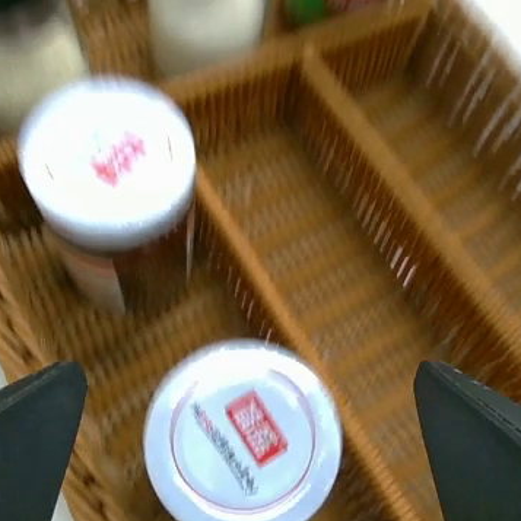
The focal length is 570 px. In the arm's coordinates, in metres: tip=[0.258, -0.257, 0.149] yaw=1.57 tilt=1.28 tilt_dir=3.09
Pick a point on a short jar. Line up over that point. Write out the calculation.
Short jar: at (241, 438)
Spot straight below the gripper: (233, 406)
Error right in the image: about 0.003 m
Error up in the image: about -0.010 m
Image right, in the arm's axes = (cos(yaw), sin(yaw)) = (cos(1.57), sin(1.57)) = (0.001, 1.000)
Image up, in the arm's axes = (-sin(yaw), cos(yaw)) = (-1.000, 0.001)
Move = error right * image right + error up * image up = 0.003 * (0.001, 1.000) + (-0.010) * (-1.000, 0.001) = (0.010, 0.003) m
Goal = tip + move = (0.258, -0.257) + (0.010, 0.003) = (0.268, -0.254) m
Length of the move = sqrt(0.010^2 + 0.003^2) = 0.010 m
Lined up already (within 0.02 m)? 0.010 < 0.02, so yes
